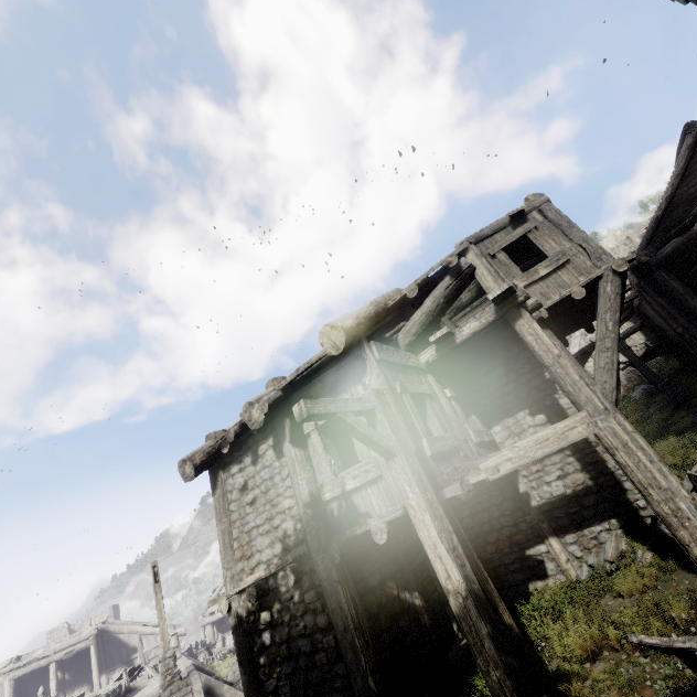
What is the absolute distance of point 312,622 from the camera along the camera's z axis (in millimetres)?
6032

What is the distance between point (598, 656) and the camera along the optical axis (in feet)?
16.5

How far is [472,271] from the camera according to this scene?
806 centimetres

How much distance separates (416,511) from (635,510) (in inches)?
251

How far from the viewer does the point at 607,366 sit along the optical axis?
26.9 ft

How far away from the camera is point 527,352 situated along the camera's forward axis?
9.16 meters

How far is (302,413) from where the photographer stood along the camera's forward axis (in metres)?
3.80

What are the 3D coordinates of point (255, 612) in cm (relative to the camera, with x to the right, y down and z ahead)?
(-181, 514, 683)

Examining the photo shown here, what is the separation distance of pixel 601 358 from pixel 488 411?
2904mm

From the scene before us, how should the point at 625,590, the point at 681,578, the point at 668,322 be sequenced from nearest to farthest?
the point at 681,578 < the point at 625,590 < the point at 668,322

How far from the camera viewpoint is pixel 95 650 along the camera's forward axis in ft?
83.2

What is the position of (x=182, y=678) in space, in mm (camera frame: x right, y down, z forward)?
(-7246, 14425, 15339)

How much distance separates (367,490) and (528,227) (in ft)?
26.8

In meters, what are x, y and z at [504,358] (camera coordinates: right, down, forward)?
(4.21, 0.29, 9.52)

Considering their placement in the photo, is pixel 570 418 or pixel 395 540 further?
pixel 395 540

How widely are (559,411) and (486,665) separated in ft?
21.3

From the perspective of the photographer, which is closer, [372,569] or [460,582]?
[460,582]

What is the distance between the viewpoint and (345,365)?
6.67m

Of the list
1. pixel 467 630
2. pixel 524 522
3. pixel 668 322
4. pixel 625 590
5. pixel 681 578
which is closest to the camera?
pixel 467 630

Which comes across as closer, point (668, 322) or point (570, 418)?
point (570, 418)

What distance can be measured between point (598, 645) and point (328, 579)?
411 cm

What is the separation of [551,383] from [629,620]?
496 centimetres

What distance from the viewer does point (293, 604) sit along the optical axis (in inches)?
249
